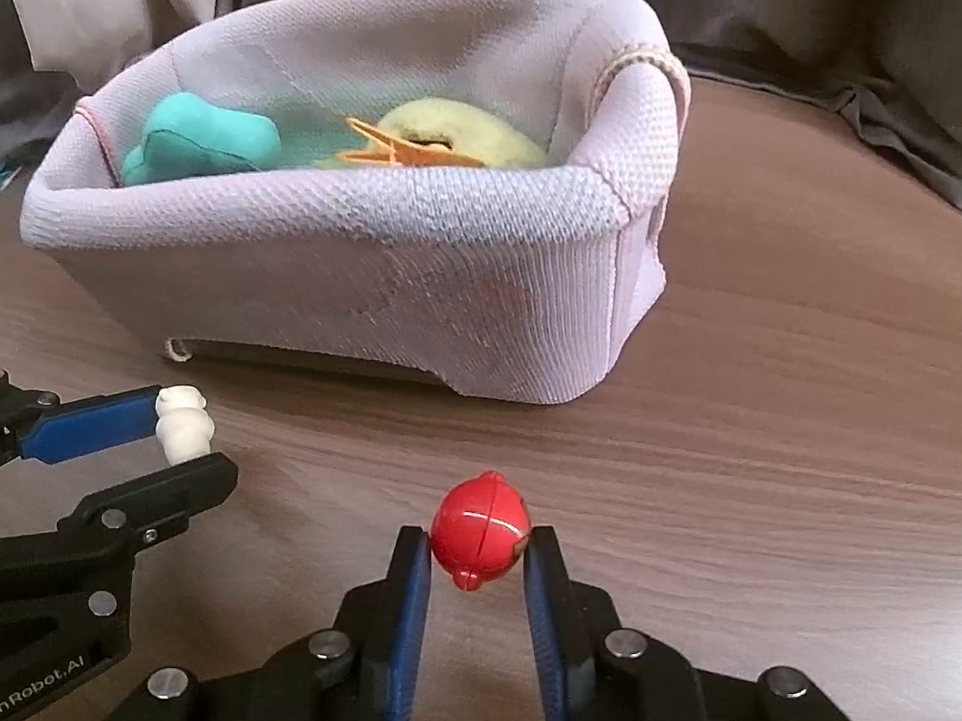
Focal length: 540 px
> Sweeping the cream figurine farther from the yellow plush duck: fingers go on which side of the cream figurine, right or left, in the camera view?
Right
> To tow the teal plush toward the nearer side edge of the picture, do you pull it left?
Yes
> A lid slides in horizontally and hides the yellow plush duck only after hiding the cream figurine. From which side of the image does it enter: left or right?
Left
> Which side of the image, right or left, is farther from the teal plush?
Right
